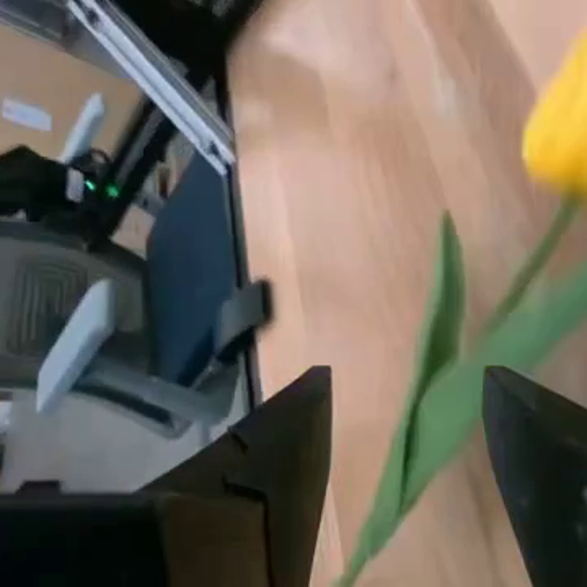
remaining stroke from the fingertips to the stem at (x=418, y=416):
0.039 meters
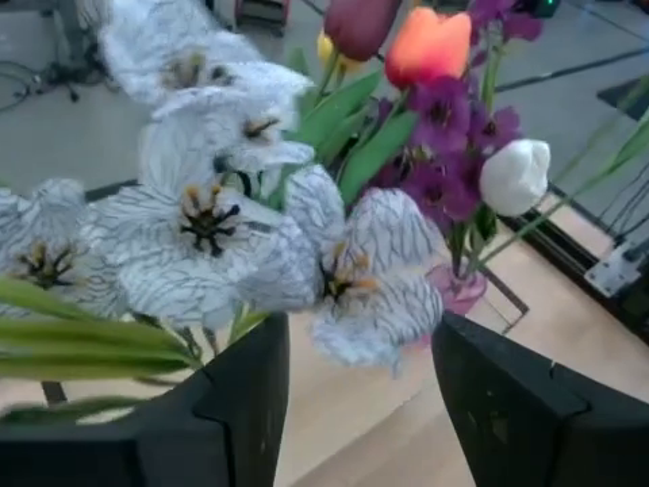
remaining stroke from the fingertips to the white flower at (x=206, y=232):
0.010 meters
